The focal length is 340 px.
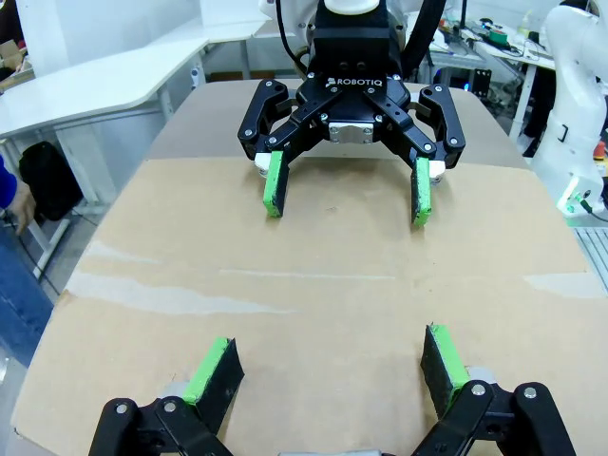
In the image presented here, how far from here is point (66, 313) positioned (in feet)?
0.543

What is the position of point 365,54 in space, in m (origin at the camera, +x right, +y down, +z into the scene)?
(0.043, -0.124, 0.215)

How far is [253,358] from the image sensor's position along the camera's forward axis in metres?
0.150

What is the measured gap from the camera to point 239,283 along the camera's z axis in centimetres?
18.2

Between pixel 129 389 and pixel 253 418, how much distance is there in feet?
0.200

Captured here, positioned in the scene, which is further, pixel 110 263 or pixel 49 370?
pixel 110 263

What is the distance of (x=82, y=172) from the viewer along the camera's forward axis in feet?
5.080

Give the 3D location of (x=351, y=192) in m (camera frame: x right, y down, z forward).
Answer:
(0.033, -0.029, 0.239)

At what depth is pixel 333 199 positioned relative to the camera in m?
0.229

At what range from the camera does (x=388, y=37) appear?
0.647ft

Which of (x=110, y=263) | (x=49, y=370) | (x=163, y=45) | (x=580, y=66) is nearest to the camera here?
(x=49, y=370)

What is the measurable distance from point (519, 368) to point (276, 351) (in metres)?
0.117

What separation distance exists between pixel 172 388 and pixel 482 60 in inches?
67.90

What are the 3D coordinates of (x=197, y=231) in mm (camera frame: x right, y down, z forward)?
(-68, -1, 212)

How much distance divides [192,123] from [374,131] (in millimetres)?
413

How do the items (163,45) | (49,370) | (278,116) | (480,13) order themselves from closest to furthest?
1. (49,370)
2. (278,116)
3. (163,45)
4. (480,13)

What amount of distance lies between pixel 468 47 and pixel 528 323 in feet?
5.896

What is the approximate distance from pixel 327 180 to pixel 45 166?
5.886 ft

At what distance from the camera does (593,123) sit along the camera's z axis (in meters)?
0.434

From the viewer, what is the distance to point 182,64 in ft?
2.863

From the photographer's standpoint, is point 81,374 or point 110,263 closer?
point 81,374

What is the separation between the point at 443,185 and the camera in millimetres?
243

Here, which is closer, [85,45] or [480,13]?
[85,45]
